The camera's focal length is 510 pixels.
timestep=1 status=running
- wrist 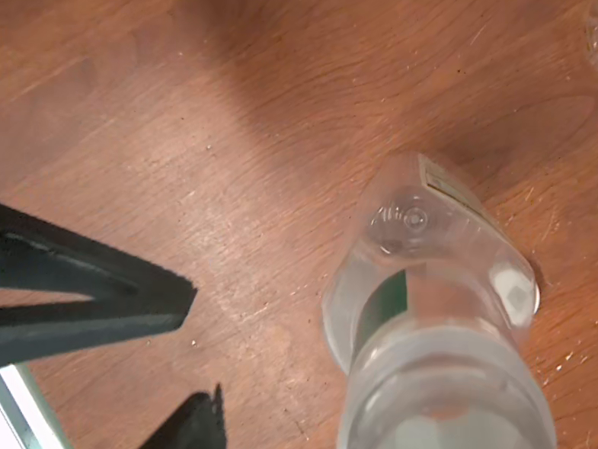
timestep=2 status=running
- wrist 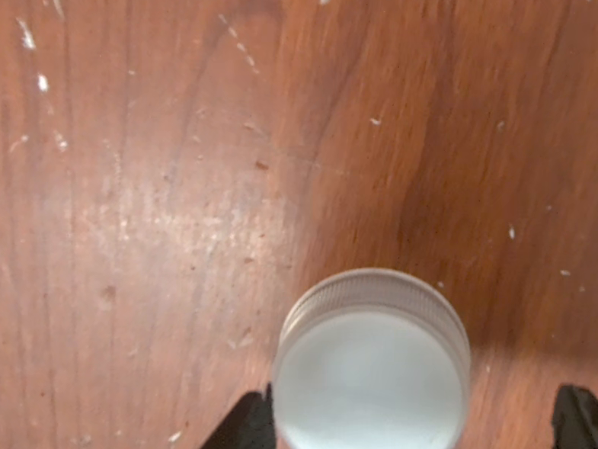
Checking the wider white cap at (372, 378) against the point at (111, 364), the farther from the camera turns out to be the point at (111, 364).
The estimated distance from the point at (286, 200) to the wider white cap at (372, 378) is 35mm.
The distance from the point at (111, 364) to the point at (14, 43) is 65mm.
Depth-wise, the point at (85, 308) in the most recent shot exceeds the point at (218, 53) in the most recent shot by 29mm.
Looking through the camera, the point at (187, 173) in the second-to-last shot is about 299mm away.
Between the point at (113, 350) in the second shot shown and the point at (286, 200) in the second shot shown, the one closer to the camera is the point at (286, 200) in the second shot shown.
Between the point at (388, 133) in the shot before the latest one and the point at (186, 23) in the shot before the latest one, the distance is 119mm.
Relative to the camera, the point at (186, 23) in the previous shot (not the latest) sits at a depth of 280mm.
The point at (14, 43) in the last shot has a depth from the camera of 105mm.
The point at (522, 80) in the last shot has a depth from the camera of 86mm.
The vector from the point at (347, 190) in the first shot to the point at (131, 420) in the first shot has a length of 170mm.
